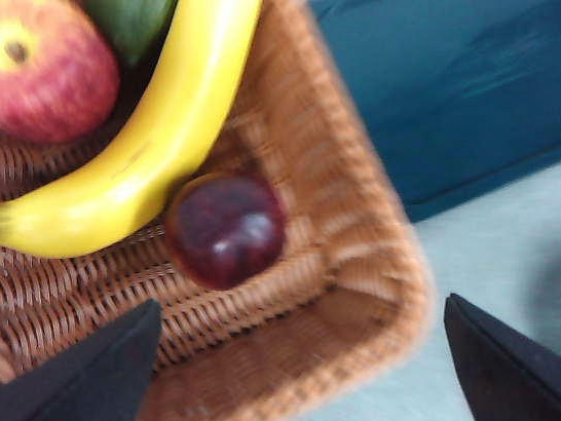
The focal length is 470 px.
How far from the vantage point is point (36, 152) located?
264mm

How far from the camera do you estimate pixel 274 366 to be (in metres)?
0.227

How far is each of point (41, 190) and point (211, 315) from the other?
0.109m

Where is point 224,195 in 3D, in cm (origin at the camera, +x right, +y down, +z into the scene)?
(-2.6, -0.7, 22.1)

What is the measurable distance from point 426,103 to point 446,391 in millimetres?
185

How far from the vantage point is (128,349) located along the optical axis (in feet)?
0.346

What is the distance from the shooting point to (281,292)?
0.273 metres

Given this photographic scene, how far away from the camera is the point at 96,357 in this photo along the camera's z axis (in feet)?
0.308

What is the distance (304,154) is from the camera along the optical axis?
265 millimetres

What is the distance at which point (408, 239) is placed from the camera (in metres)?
0.232

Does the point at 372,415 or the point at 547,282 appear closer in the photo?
the point at 372,415

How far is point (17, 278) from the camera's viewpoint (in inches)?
9.46

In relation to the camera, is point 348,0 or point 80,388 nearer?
point 80,388

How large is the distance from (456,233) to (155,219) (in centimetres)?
18.9

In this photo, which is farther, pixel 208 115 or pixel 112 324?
pixel 208 115

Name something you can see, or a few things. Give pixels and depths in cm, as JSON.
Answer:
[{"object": "brown woven basket", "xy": [348, 260], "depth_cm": 25.9}, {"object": "maroon plum", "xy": [226, 231], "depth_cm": 21.6}, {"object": "yellow banana", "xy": [164, 147], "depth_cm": 23.9}]

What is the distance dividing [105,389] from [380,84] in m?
0.265

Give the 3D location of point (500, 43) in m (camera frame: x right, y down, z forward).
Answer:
(0.158, -0.120, 0.326)
